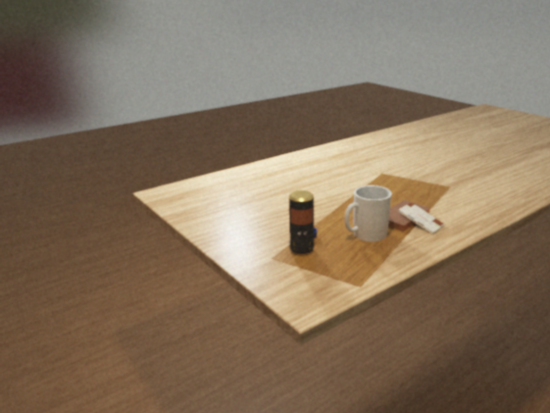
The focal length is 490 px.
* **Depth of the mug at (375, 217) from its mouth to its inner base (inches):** 4.0
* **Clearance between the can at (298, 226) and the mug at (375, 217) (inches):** 3.0
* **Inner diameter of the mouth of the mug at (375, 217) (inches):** 3.0
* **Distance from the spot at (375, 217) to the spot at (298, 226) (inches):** 7.1
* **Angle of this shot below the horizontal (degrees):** 25
